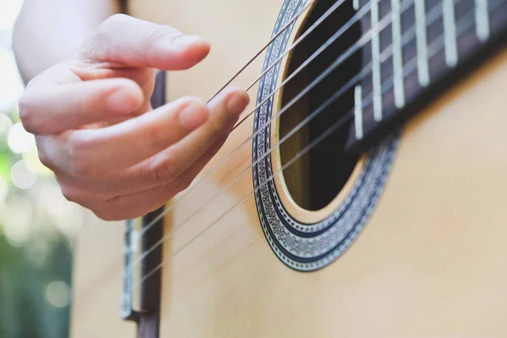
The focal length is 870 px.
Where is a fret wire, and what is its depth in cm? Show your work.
Pixel: (358, 111)
Endpoints: (357, 84), (358, 139)
Apparent size = √((358 - 357)² + (139 - 84)²) = 55 px
True size ≈ 2.3 cm
Distance from the camera = focal length × true size / apparent size = 870 × 2.3 / 55 = 36.4 cm
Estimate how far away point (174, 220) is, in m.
0.519
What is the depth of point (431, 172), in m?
0.338
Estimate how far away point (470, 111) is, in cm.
32.5
